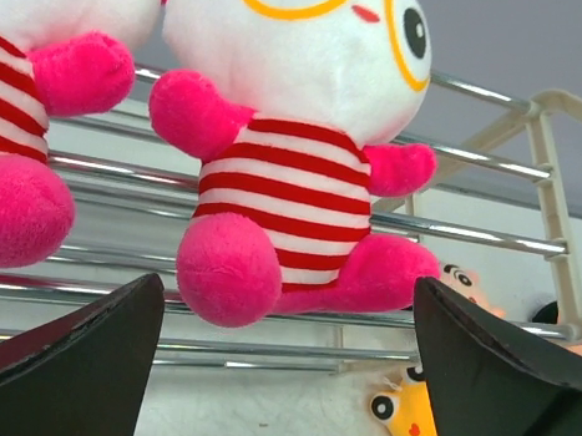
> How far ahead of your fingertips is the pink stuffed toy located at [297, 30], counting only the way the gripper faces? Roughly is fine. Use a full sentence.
For the fingertips to be even with the pink stuffed toy located at [297, 30], the arm must advance 10cm.
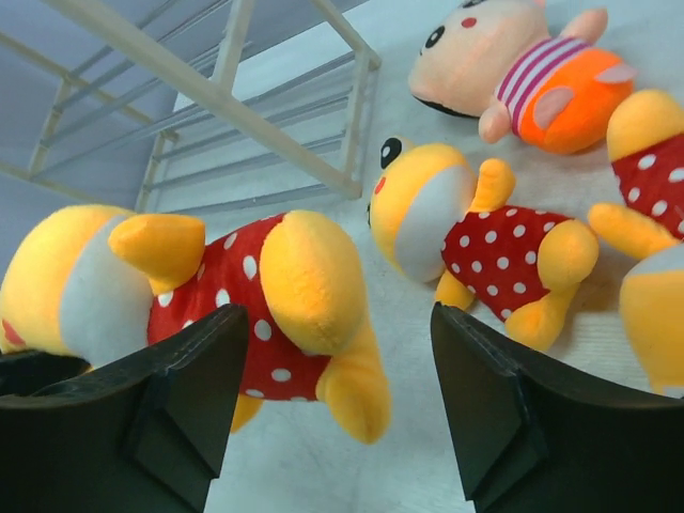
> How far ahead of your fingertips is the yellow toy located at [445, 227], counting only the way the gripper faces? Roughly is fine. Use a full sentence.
For the fingertips to be even with the yellow toy located at [445, 227], the arm must advance 14cm.
